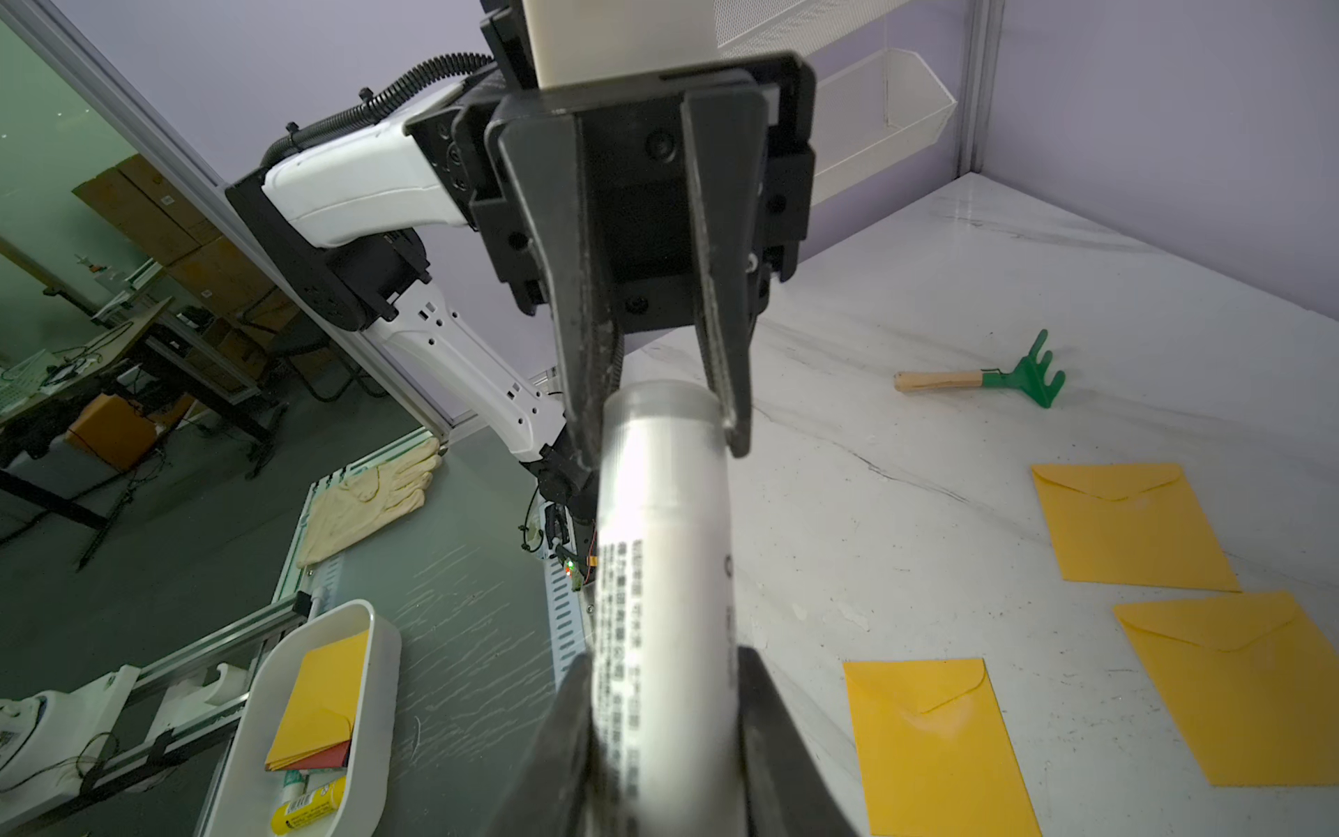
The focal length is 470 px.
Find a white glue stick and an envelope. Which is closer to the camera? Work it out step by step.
White glue stick: pixel (667, 777), depth ~ 6.5 cm
Envelope: pixel (941, 777), depth ~ 35.3 cm
Depths: 6.5 < 35.3
Answer: white glue stick
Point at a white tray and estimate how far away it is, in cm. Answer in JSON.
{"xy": [248, 789], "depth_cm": 49.7}
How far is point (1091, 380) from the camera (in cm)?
49.4
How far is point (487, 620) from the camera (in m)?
0.581
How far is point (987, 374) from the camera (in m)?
0.522
